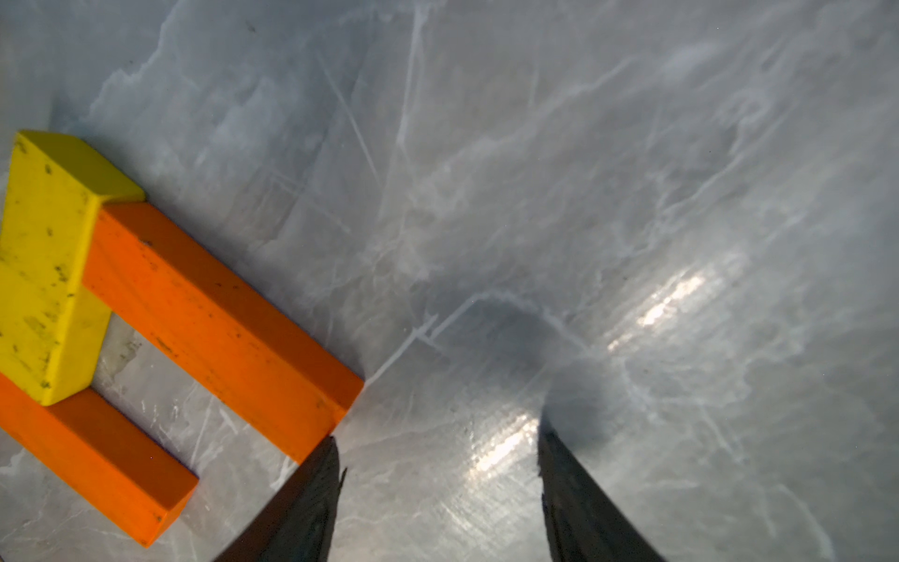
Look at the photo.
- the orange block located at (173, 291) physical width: 3.1 centimeters
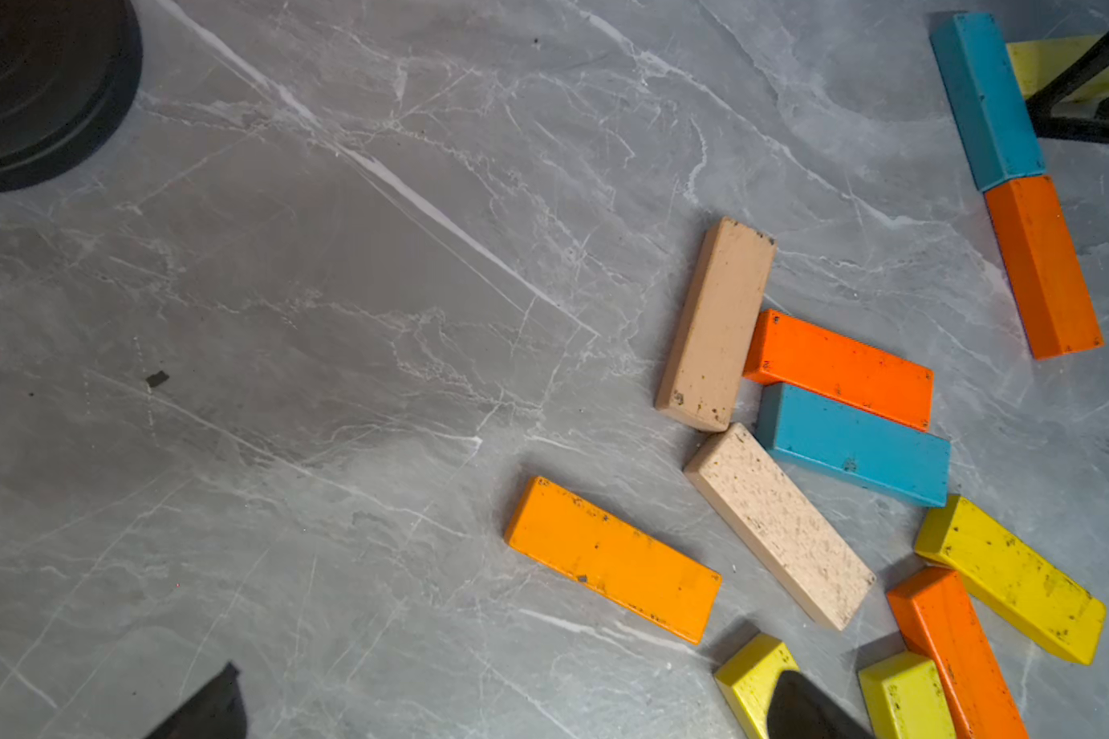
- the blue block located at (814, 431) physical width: 3.1 centimeters
